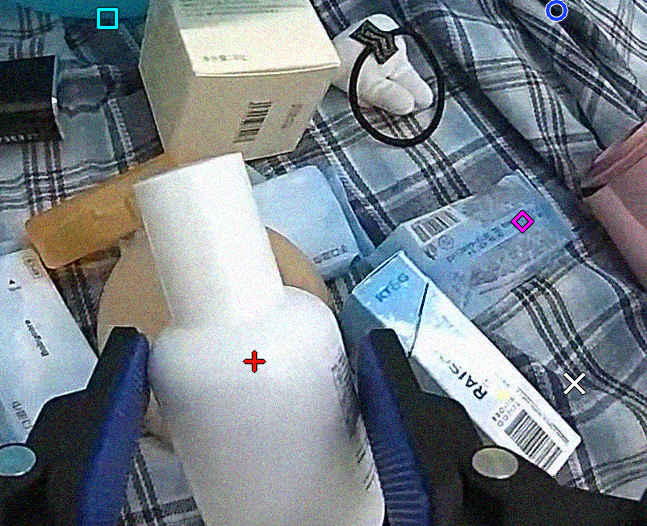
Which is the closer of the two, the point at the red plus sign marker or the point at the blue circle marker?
the point at the red plus sign marker
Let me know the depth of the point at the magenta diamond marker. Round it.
around 24cm
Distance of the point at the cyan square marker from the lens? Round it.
around 26cm
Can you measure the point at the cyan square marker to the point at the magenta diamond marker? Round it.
around 21cm
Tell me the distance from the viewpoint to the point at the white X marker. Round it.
around 23cm
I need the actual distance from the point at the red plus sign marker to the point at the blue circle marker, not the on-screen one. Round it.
around 28cm
